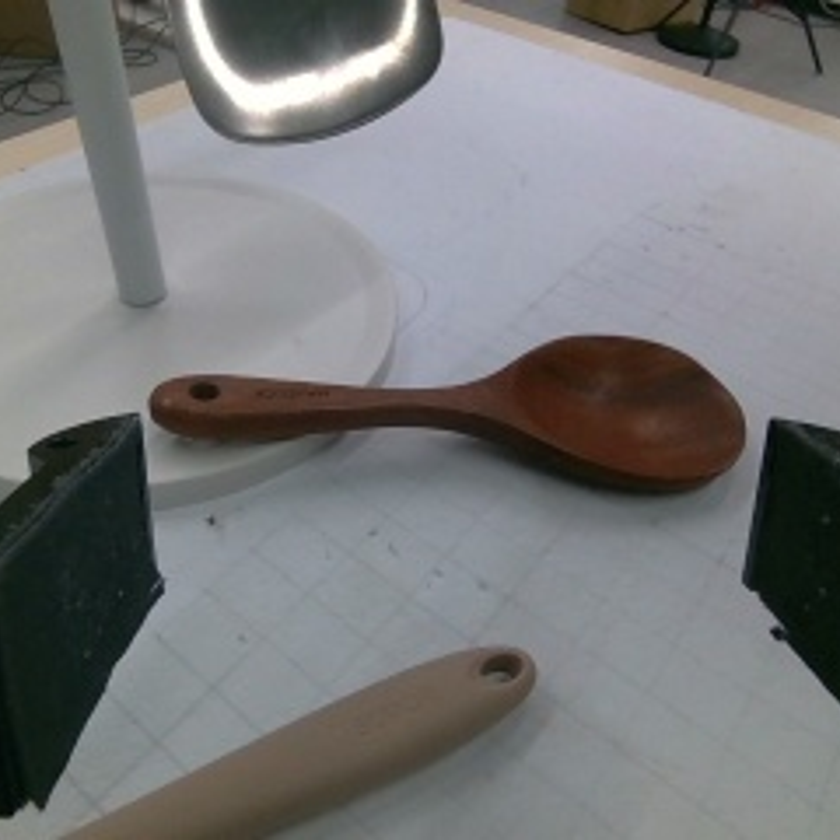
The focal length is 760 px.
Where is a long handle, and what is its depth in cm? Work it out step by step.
Pixel: (201, 407)
Edge pixels: (152, 407), (488, 407)
Span in the image = 488 - 152 = 336 px
True span ≈ 11.2 cm
Depth = focal length · true span / span in the image = 760 · 11.2 / 336 = 25.3 cm
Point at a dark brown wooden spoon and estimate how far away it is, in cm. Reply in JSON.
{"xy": [603, 404], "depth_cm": 28.5}
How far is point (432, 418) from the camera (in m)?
0.262
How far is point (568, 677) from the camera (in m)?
0.218
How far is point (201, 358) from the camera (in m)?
0.286
